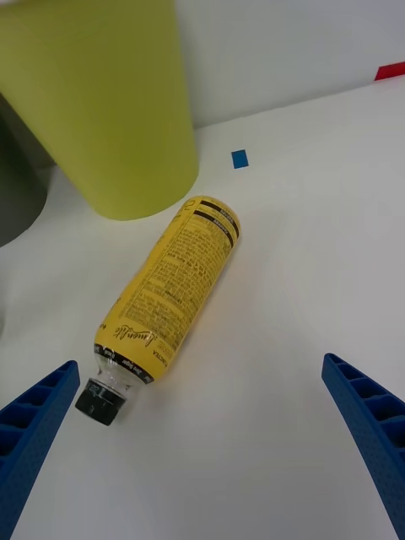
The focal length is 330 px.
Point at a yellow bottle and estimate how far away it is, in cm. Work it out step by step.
Location: (149, 323)
Edge pixels: (89, 415), (225, 205)
Span in the image = sqrt((225 - 89)^2 + (415 - 205)^2) = 250 px
True span: about 20.2 cm
Distance from the camera = focal length * true span / span in the image = 330 * 20.2 / 250 = 26.7 cm
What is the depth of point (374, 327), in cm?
26.7
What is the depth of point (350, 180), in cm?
37.0
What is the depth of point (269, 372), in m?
0.26
